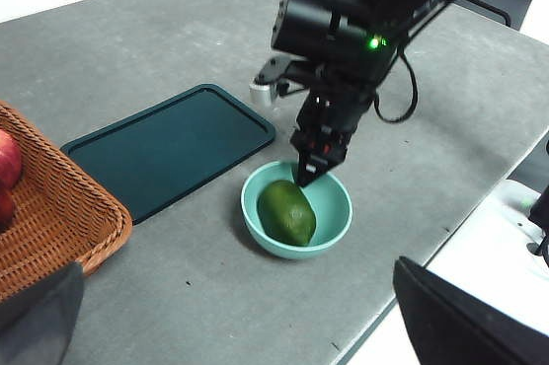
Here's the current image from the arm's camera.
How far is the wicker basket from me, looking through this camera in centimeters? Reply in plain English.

50 centimetres or so.

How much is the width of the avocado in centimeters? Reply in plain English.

6 centimetres or so.

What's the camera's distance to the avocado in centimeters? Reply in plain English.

Roughly 49 centimetres from the viewpoint.

